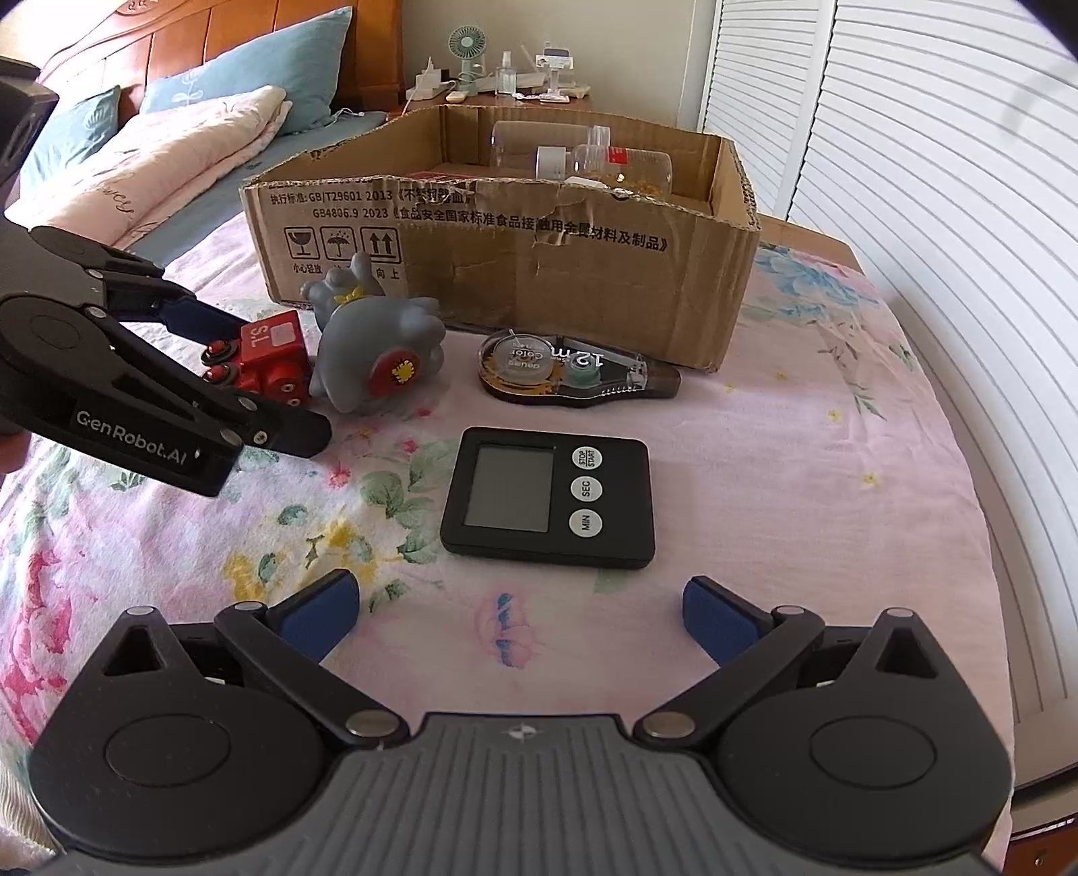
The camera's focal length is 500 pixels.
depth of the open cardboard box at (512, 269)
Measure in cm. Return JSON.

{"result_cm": 20.5}

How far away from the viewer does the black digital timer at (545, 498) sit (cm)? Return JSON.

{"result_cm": 16.7}

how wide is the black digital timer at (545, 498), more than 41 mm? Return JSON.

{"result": true}

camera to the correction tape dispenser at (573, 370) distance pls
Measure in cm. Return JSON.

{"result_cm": 20.8}

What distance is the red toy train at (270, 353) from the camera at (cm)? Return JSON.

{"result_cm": 18.7}

